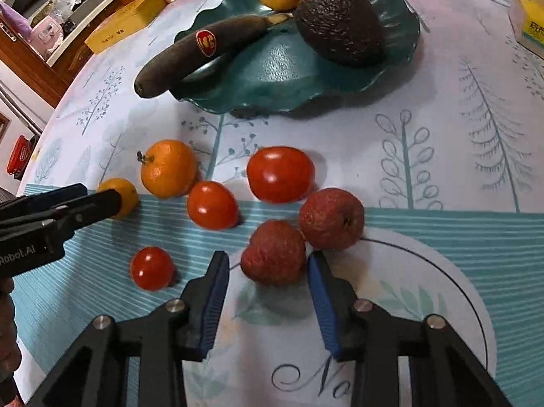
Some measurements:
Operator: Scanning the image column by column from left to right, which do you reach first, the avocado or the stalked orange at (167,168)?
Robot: the stalked orange
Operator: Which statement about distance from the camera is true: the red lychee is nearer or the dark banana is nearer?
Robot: the red lychee is nearer
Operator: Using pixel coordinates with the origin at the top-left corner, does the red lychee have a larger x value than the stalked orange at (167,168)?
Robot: yes
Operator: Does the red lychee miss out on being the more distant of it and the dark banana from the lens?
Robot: yes
